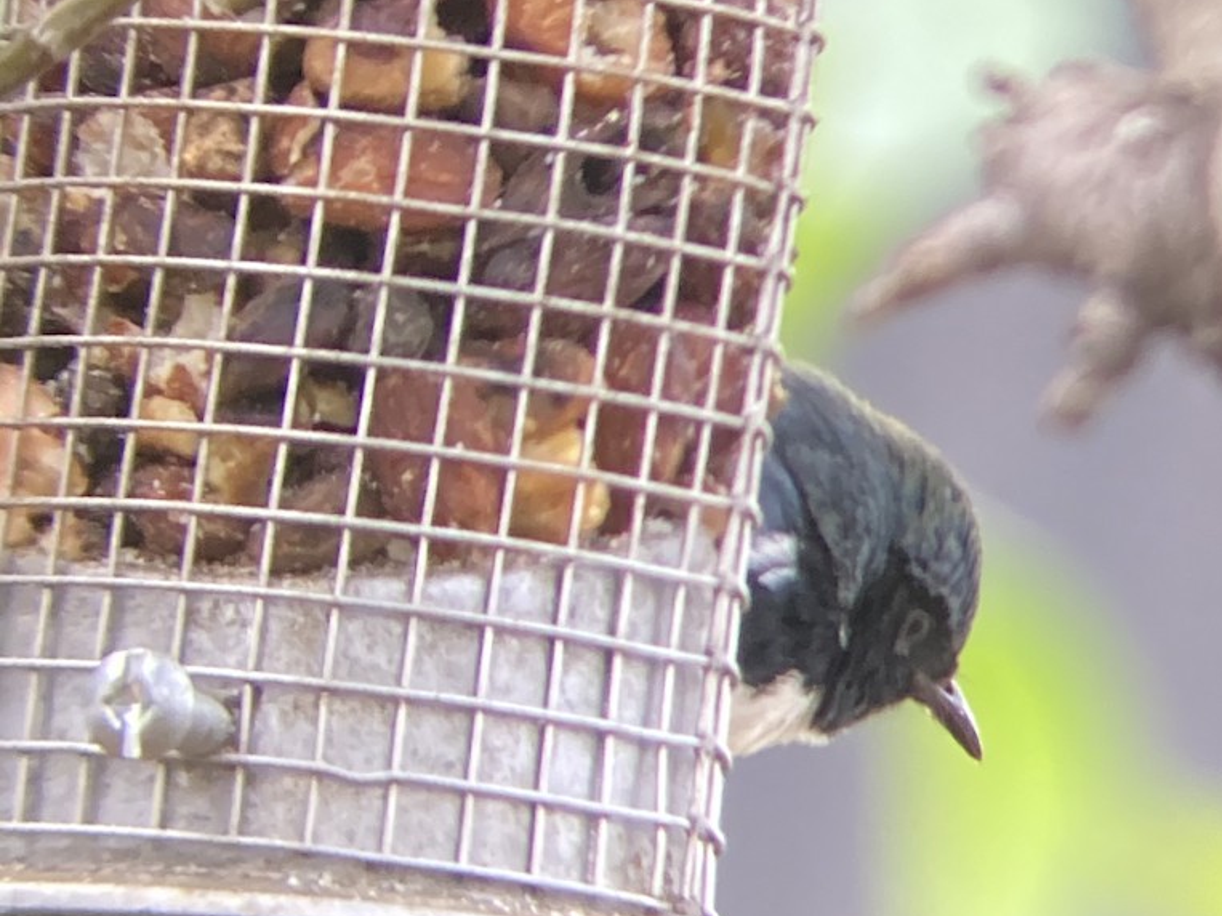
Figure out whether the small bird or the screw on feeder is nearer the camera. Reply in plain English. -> Closer: the screw on feeder
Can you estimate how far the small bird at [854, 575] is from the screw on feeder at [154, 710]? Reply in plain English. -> Looks like 110 millimeters.
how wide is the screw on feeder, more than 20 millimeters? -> No.
